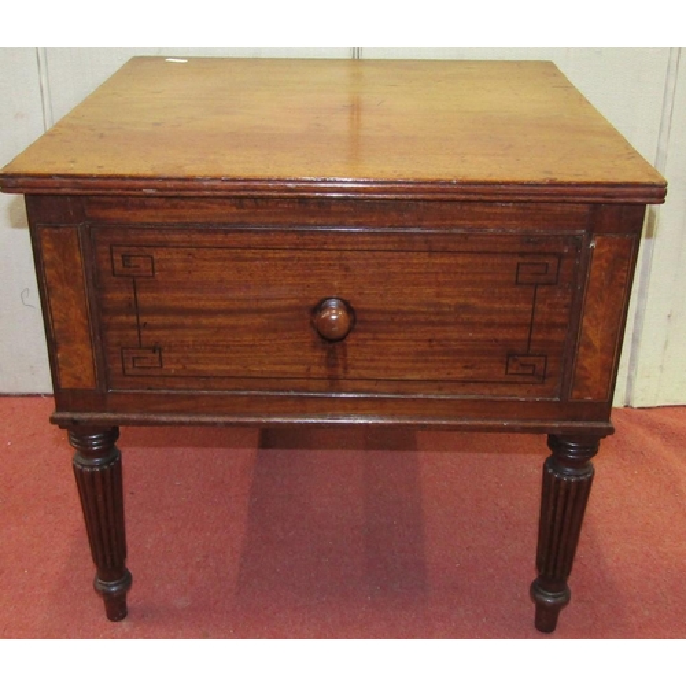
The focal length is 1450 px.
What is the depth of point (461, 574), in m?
1.50
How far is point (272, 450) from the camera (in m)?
1.72
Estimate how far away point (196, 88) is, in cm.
144.6
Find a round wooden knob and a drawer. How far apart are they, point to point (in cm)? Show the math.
Round wooden knob: pixel (334, 318), depth ≈ 121.9 cm
Drawer: pixel (335, 309), depth ≈ 122.1 cm
Offset across the image ≈ 0.8 cm
Depth offset = 122.1 - 121.9 = 0.2 cm
Total distance = √(offset across the image² + depth offset²) = √(0.8² + 0.2²) = 0.8 cm
